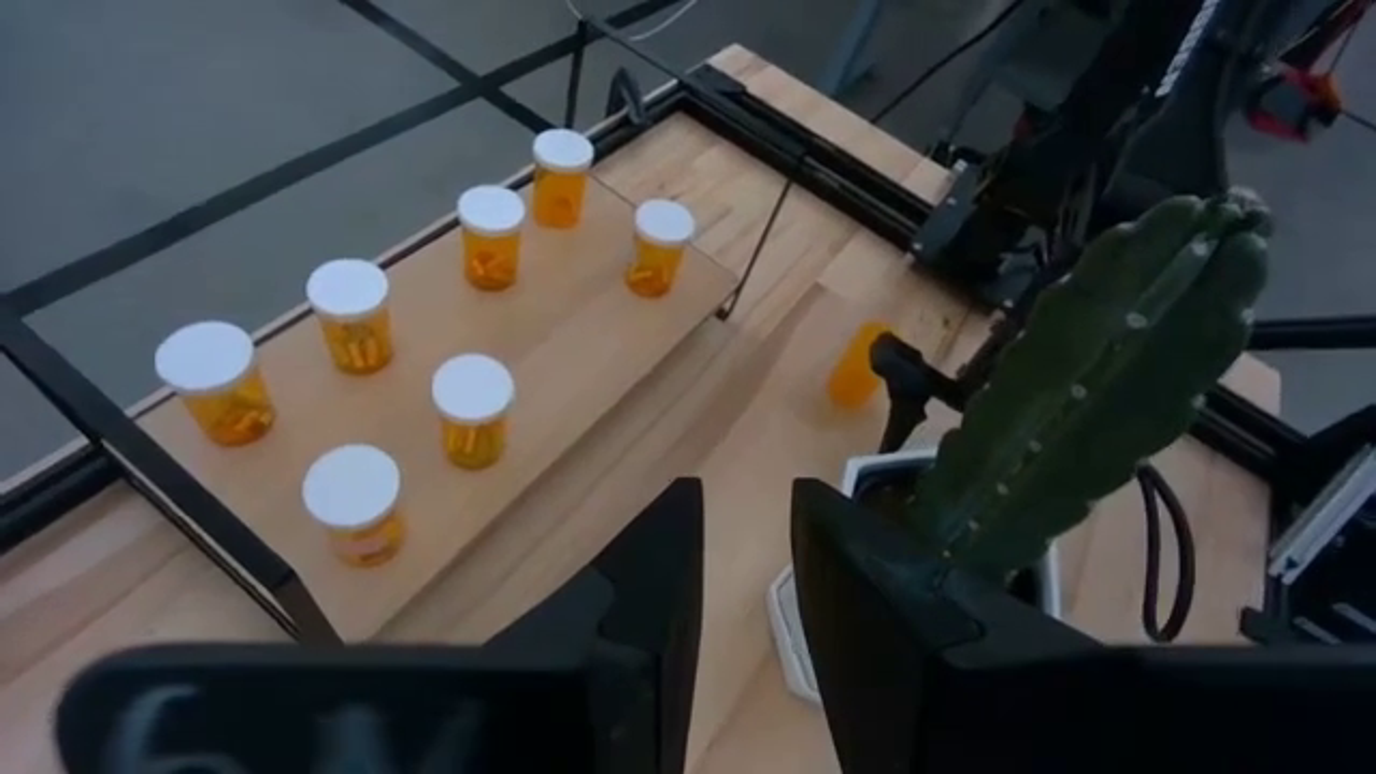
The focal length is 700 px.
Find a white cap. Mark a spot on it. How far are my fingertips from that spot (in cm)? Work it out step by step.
Where the fingertips would meet: pixel (757, 515), depth ≈ 11.0 cm
White cap: pixel (469, 388), depth ≈ 39.4 cm
Forward = object depth − fingertip depth = 39.4 − 11.0 = 28.4 cm
Right of the fingertips ≈ -13.6 cm
Down from the fingertips ≈ -2.2 cm
Straight-line distance = √(forward² + right² + down²) = √(28.4² + (-13.6)² + (-2.2)²) = 31.6 cm
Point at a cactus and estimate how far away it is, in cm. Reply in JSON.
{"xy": [1129, 342], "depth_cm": 23.1}
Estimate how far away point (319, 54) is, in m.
2.04
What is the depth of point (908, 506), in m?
0.38
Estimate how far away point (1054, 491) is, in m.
0.28
